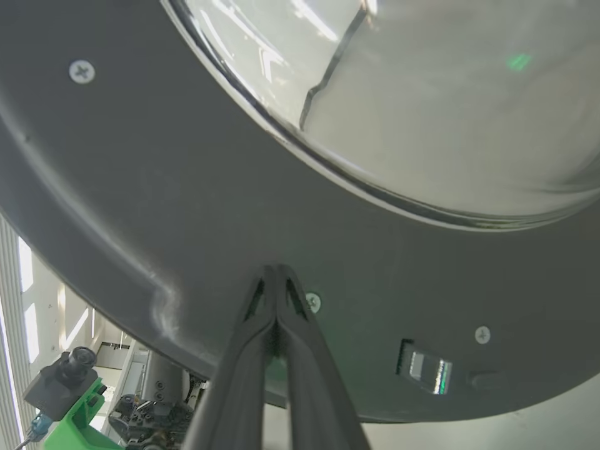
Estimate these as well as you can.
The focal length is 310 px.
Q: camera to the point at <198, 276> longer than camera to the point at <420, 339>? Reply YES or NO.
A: NO
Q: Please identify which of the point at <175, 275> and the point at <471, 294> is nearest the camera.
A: The point at <175, 275>
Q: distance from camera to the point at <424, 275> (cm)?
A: Approx. 12.5 centimetres
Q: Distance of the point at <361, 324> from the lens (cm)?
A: Approx. 11.7 centimetres
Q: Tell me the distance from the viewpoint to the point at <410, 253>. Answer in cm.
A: Approx. 12.5 centimetres
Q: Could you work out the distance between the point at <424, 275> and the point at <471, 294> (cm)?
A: Approx. 2.3 centimetres
